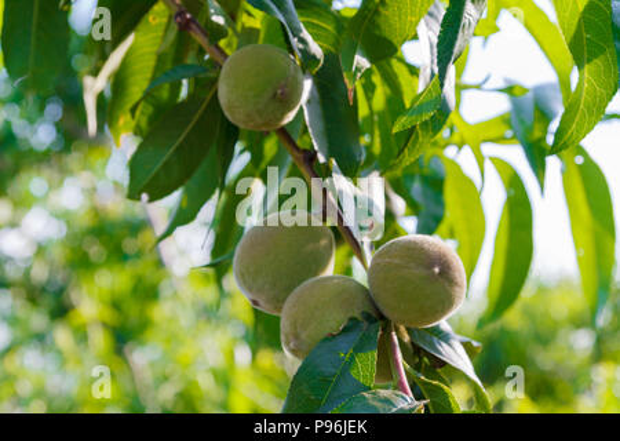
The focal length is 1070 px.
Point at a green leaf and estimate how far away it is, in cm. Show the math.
Location: (591, 226)
Edges: (580, 148), (598, 321)
Size in pixels = sqrt((598 - 580)**2 + (321 - 148)**2) = 174 px
Physical size ~ 10.0 cm
Depth = focal length * physical size / size in pixels = 1070 * 10.0 / 174 = 61.5 cm
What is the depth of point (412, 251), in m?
0.48
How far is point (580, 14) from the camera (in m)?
0.45
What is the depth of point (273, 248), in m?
0.52
